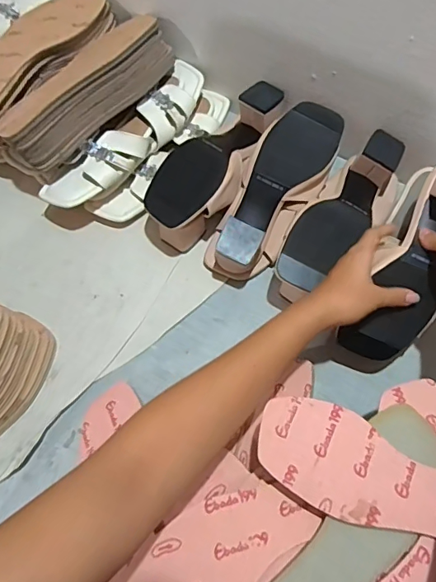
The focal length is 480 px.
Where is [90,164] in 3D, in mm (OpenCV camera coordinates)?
(-159, -161, 615)

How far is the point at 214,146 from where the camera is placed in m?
0.598

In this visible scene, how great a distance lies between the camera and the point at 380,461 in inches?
16.11

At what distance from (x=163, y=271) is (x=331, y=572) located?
38.2 centimetres

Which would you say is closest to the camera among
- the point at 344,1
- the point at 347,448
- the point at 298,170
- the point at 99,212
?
the point at 347,448

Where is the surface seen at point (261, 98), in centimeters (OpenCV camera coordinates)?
(5.9, -25.6, 61.7)

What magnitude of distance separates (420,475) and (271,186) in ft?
1.156

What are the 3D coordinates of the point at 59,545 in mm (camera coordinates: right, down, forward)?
(-87, 141, 287)

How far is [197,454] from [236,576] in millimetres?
124

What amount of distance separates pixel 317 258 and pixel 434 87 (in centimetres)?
22.7

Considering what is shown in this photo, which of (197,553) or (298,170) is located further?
(298,170)

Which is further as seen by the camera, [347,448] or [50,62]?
[50,62]

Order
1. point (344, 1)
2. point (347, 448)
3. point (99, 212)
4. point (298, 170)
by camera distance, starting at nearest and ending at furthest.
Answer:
point (347, 448) < point (344, 1) < point (298, 170) < point (99, 212)

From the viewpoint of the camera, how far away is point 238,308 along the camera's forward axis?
61.1cm

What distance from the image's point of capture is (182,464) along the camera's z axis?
379 millimetres

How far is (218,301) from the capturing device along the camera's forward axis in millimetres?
612

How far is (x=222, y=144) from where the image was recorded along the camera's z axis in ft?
1.999

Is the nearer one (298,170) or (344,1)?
(344,1)

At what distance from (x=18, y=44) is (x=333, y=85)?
1.322 ft

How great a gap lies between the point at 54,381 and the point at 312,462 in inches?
12.91

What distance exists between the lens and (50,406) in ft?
1.903

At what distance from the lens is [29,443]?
567 millimetres

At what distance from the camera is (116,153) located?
0.604 meters
